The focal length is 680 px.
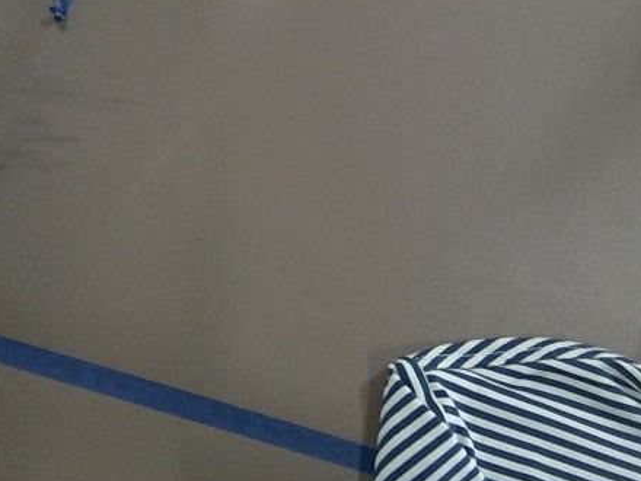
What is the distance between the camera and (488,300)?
0.978ft

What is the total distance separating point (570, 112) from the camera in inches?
13.75

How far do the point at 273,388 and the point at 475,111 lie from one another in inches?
6.72

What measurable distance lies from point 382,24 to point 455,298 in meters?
0.15

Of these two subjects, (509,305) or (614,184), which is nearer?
(509,305)

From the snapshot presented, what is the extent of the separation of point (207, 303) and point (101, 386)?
0.171 feet

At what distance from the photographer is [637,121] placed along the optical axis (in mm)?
356

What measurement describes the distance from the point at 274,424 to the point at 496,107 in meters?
0.19

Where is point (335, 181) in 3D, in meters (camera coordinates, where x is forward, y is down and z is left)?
(0.308, -0.027, -0.007)

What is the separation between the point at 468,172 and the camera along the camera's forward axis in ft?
1.06

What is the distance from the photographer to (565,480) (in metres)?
0.27

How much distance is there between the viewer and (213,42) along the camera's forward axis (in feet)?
1.06

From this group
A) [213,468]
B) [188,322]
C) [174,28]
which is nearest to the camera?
[213,468]

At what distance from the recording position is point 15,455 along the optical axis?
0.779 feet

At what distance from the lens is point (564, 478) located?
0.27m

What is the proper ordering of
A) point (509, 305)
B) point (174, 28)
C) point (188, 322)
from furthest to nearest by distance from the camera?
point (174, 28) > point (509, 305) > point (188, 322)

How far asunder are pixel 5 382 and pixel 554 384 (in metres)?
0.22

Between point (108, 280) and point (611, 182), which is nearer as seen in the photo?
point (108, 280)

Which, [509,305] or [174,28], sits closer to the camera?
[509,305]

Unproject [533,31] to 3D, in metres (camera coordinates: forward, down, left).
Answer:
(0.367, -0.110, -0.113)

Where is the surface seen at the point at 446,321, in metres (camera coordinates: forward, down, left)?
(0.291, 0.035, -0.054)

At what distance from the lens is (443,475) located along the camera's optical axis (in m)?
0.25

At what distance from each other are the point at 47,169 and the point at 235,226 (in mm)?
82
